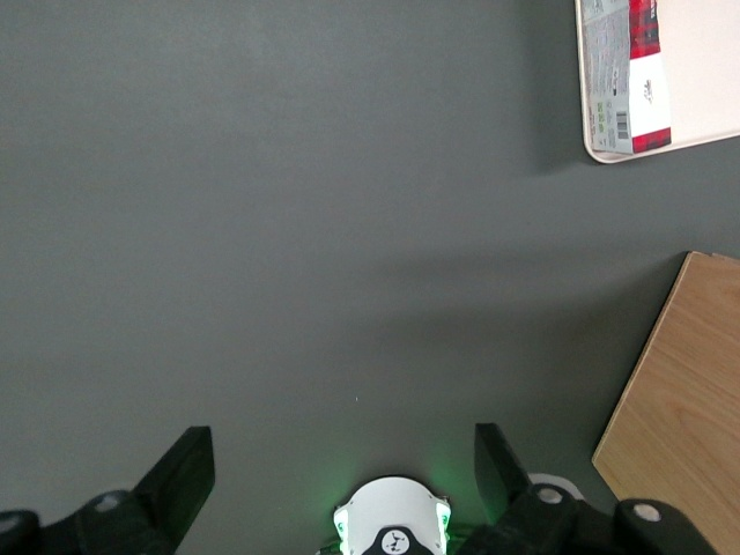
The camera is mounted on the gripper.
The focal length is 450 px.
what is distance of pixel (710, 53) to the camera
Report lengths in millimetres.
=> 516 mm
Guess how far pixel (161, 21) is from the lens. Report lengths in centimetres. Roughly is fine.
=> 50 cm
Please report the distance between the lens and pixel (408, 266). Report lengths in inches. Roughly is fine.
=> 23 in
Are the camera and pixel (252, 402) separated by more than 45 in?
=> No
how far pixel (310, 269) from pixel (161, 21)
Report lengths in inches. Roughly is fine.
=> 13 in
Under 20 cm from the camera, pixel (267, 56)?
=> No
